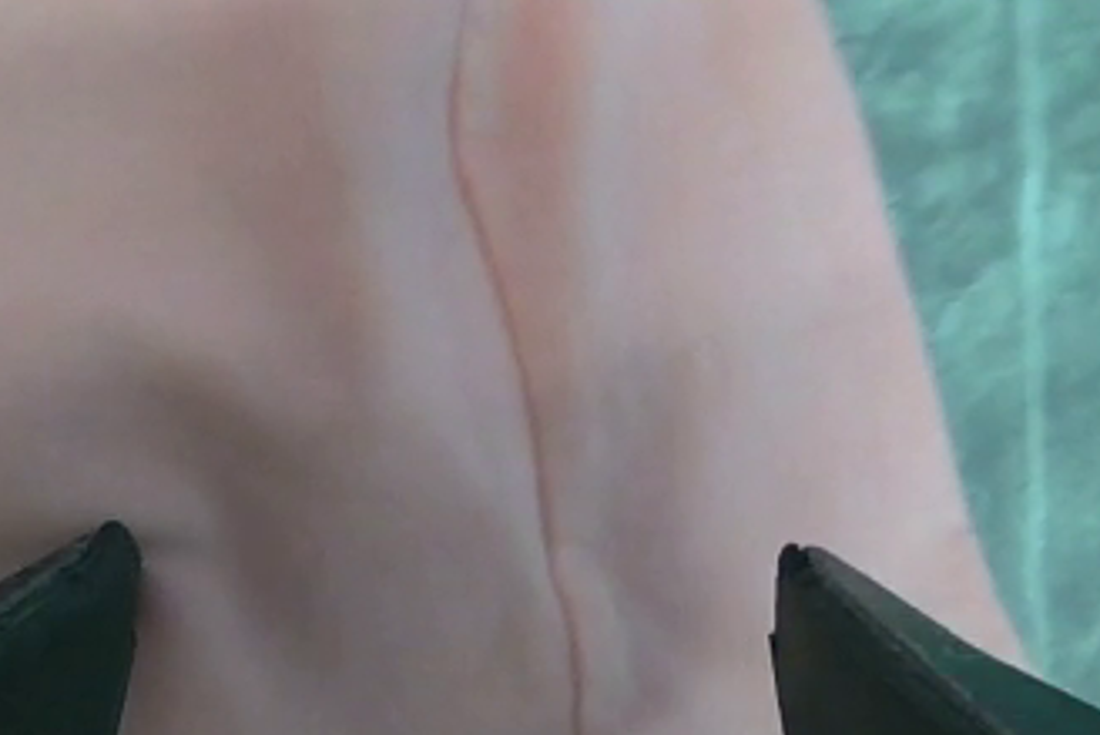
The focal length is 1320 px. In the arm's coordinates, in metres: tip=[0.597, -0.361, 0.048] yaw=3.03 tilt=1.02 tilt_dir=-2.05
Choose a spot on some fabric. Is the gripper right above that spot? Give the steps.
Fabric: at (212, 78)
Going straight down, the gripper lands at: (373, 558)
Gap right in the picture ≈ -0.022 m
Gap up in the picture ≈ 0.059 m
Picture right, in the arm's axes = (cos(yaw), sin(yaw)) = (cos(3.03), sin(3.03)) = (-0.994, 0.111)
Picture up, in the arm's axes = (-sin(yaw), cos(yaw)) = (-0.111, -0.994)
Move = gap right * picture right + gap up * picture up = -0.022 * (-0.994, 0.111) + 0.059 * (-0.111, -0.994) = (0.015, -0.061) m
New position = tip + move = (0.597, -0.361) + (0.015, -0.061) = (0.612, -0.422) m
Distance to move = sqrt(0.015^2 + (-0.061)^2) = 0.063 m
Lined up (within 0.02 m)? 0.063 >= 0.02, so no
